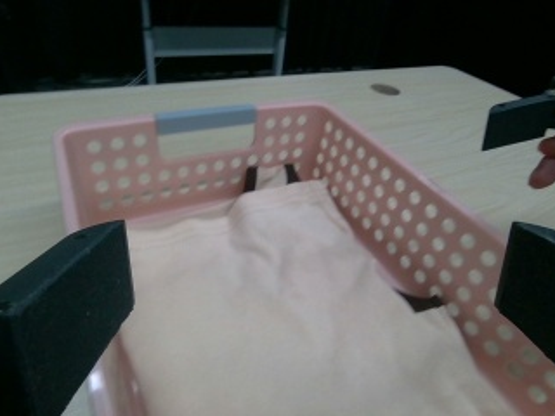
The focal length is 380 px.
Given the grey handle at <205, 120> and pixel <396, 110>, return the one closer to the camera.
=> That would be the grey handle at <205, 120>.
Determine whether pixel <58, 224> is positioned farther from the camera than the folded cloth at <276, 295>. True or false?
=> true
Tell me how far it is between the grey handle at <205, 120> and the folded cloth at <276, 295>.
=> Straight line: 5.6 in.
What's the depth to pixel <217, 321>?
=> Depth: 9.3 in.
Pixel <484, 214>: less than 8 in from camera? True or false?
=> false
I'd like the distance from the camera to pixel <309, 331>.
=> Close to 9.2 in.
